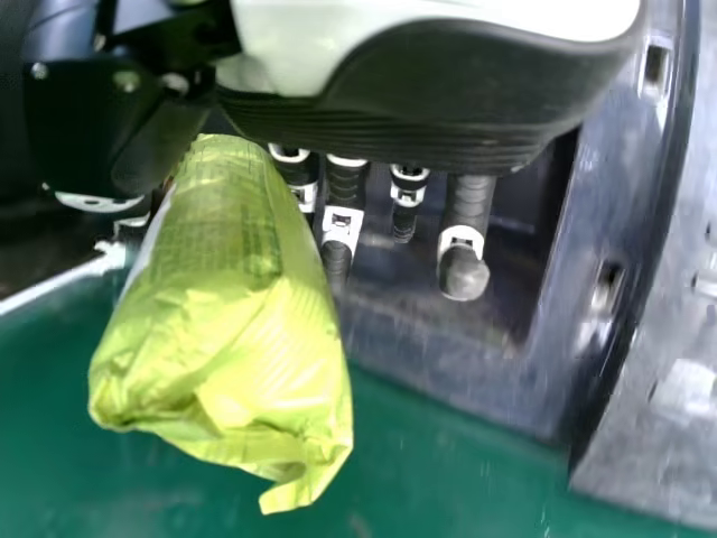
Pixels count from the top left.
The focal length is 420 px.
Q1. The surface at <481, 522> and the surface at <372, 433>: which one is nearer to the camera?
A1. the surface at <481, 522>

Q2. distance from camera to the surface at <463, 434>, in cm?
A2. 19.3 centimeters

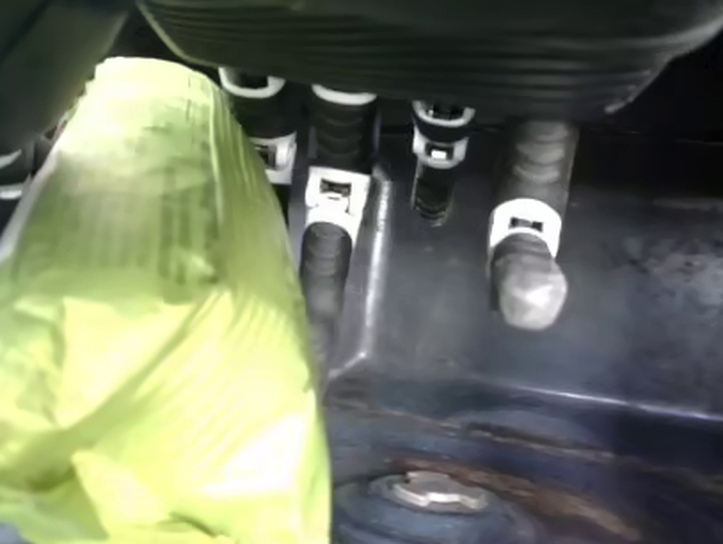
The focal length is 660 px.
Q3. The central hub at <437, 493> and the surface at <658, 160>: which one is nearer to the camera?
A3. the central hub at <437, 493>

Q4. distance from camera to the surface at <484, 402>, in cm?
A4. 40.4 centimeters

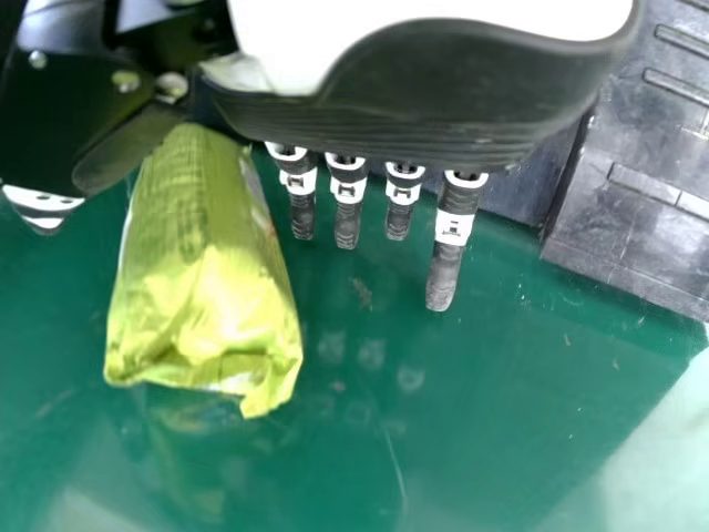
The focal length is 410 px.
Q5. The surface at <455, 336> and the surface at <340, 512>: which one is nearer to the camera?
A5. the surface at <340, 512>

Q6. distance from camera to the surface at <627, 112>, in cm?
A6. 14.3 centimeters

